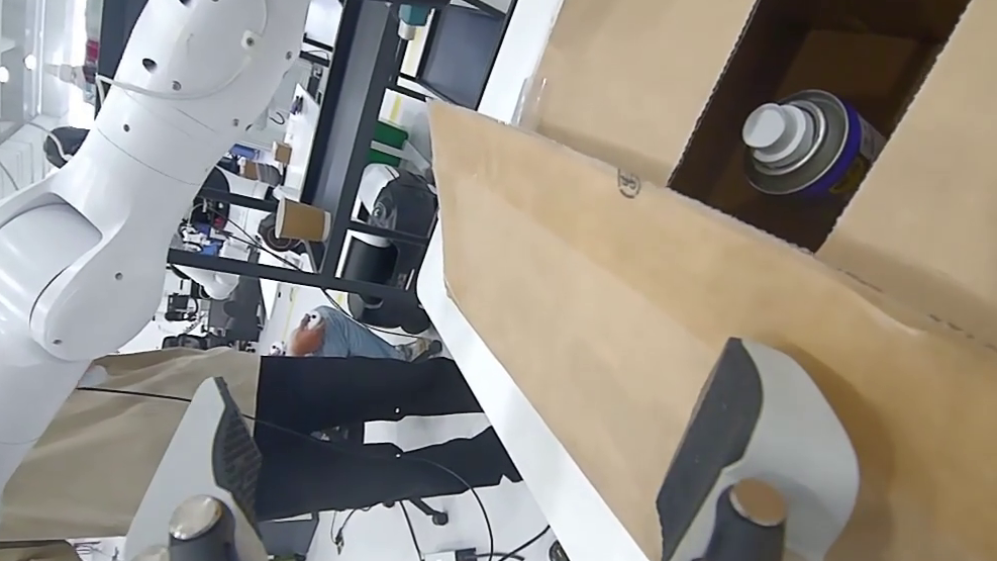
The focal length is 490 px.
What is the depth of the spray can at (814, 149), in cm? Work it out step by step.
Actual size ≈ 4.0 cm
Edges: (814, 90), (814, 197)
Apparent size = 197 − 90 = 107 px
Depth = focal length × actual size / apparent size = 490 × 4.0 / 107 = 18.3 cm
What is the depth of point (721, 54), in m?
0.158
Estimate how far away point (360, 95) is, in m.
0.751
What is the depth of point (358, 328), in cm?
163.7
